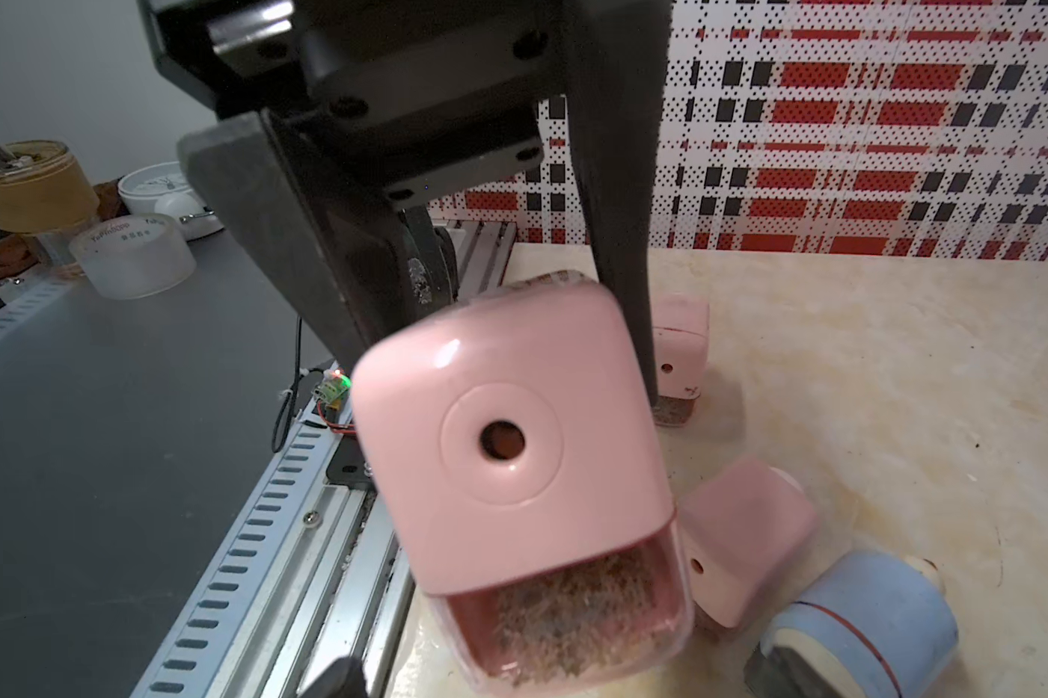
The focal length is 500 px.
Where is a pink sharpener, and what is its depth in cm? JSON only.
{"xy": [501, 403], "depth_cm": 9.1}
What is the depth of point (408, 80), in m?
0.105
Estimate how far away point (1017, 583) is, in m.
0.319
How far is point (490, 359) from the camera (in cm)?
9.0
